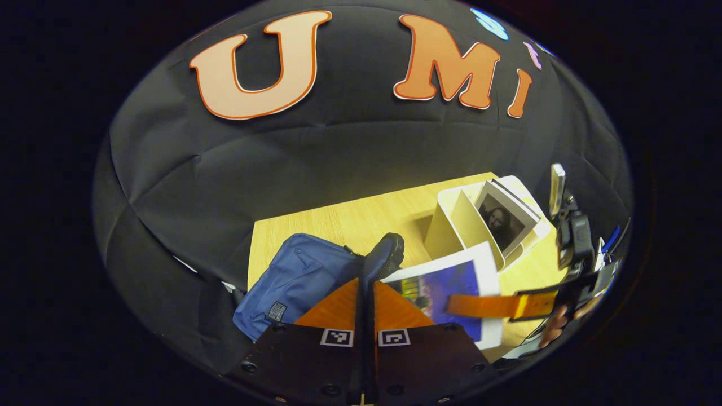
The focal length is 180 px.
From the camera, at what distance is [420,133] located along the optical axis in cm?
46.4

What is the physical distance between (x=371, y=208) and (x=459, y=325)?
0.578 meters

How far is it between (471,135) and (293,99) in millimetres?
580

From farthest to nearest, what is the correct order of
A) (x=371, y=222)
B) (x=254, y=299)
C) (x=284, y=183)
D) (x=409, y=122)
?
(x=371, y=222) → (x=284, y=183) → (x=409, y=122) → (x=254, y=299)

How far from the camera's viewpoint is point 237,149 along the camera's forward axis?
0.370m

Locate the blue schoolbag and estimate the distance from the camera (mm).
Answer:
(299, 276), 345 mm

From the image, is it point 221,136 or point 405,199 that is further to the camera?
point 405,199

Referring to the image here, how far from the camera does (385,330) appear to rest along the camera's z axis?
2.63 inches

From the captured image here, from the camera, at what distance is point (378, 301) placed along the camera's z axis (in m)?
0.102

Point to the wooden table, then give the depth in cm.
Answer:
[350, 220], 60.6 cm

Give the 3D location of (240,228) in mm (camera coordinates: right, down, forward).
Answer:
(-437, 86, 558)

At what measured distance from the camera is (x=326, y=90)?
0.307 metres

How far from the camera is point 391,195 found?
0.671 m

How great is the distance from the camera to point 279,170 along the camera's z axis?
0.468 meters

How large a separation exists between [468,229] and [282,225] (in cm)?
59.5

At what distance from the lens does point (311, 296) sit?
12.52 inches

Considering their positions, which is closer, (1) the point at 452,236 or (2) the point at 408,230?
(1) the point at 452,236

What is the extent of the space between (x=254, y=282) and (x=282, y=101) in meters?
0.564

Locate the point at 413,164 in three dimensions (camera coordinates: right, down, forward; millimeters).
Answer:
(185, -165, 571)
